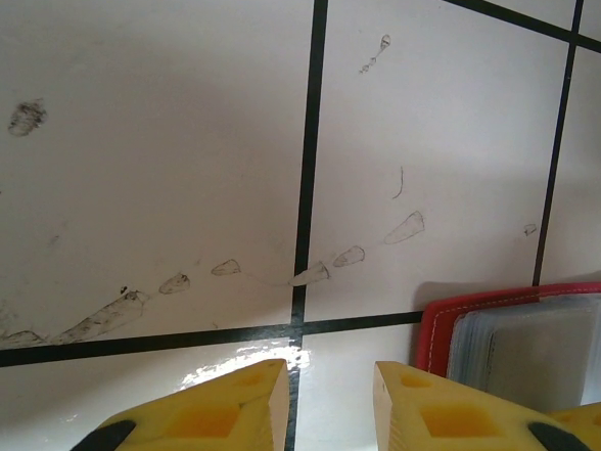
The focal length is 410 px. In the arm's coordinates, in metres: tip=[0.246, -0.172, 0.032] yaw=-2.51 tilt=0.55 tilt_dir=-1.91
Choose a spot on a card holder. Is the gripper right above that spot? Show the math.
Card holder: pixel (532, 337)
Spot straight below the gripper: (291, 340)
Error right in the picture ≈ 0.084 m
Error up in the picture ≈ -0.011 m
Picture right, in the arm's axes = (cos(yaw), sin(yaw)) = (cos(-2.51), sin(-2.51)) = (-0.807, -0.590)
Picture up, in the arm's axes = (-sin(yaw), cos(yaw)) = (0.590, -0.807)
Move = error right · picture right + error up · picture up = 0.084 · (-0.807, -0.590) + (-0.011) · (0.590, -0.807) = (-0.074, -0.041) m
New position = tip + move = (0.246, -0.172) + (-0.074, -0.041) = (0.172, -0.213) m
Distance to move = √((-0.074)² + (-0.041)²) = 0.085 m
Lined up (within 0.02 m)? 0.085 ≥ 0.02, so no
